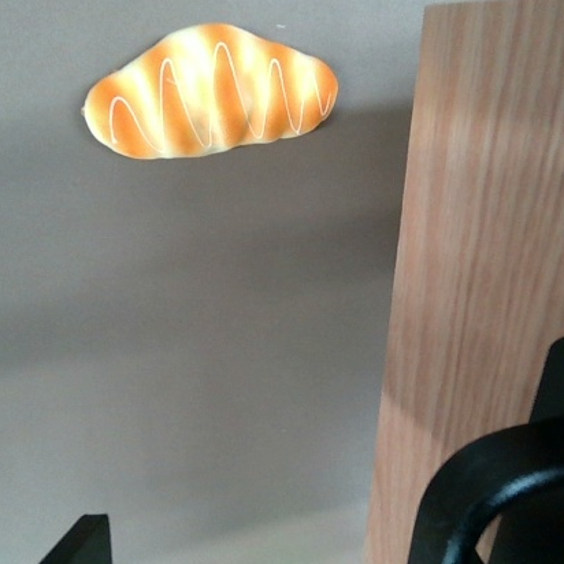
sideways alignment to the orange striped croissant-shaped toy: Left by 3.4 centimetres.
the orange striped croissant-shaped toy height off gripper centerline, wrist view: Up by 15.0 centimetres.
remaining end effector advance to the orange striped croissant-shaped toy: 12.8 centimetres.
